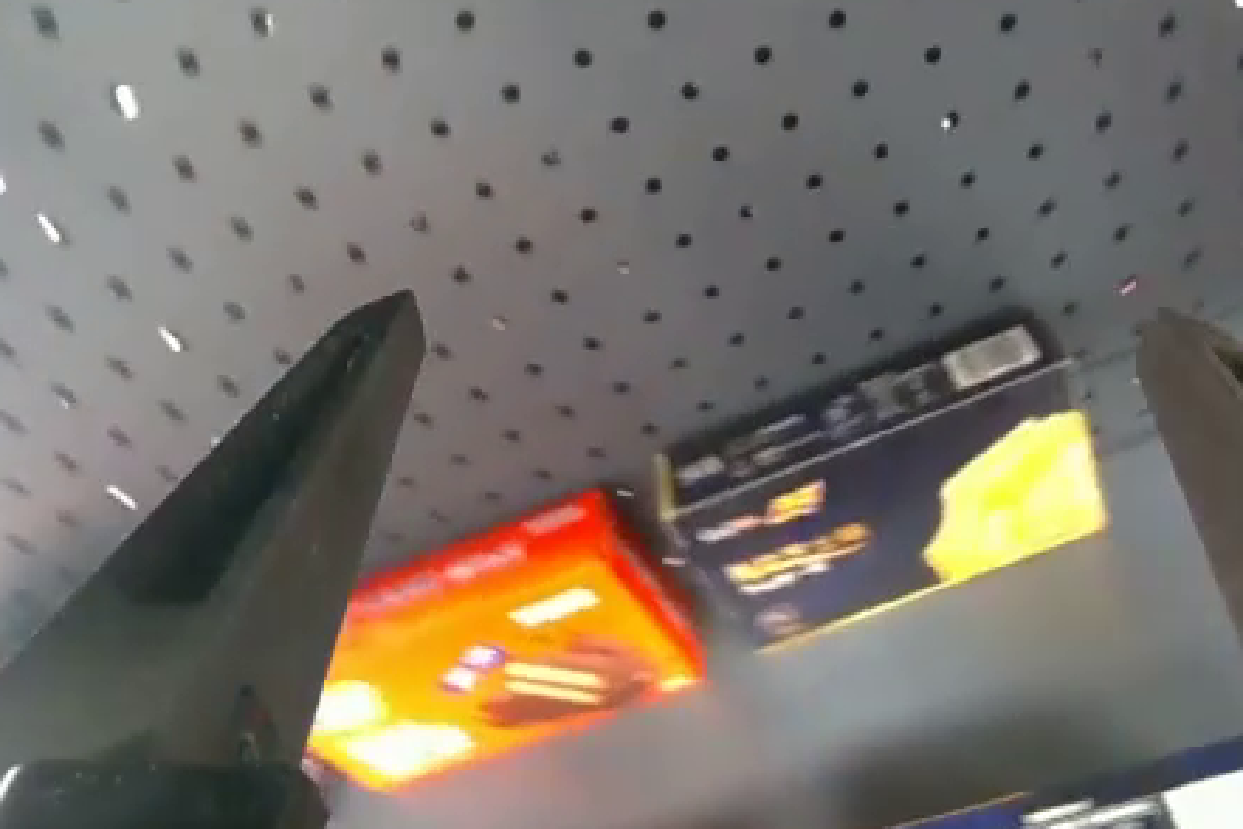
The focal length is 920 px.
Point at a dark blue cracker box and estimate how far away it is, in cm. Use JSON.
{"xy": [897, 483], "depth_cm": 35.3}
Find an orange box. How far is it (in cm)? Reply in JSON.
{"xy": [511, 638], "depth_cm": 38.4}
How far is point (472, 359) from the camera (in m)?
0.348
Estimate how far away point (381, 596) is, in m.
0.397
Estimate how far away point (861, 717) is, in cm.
37.7
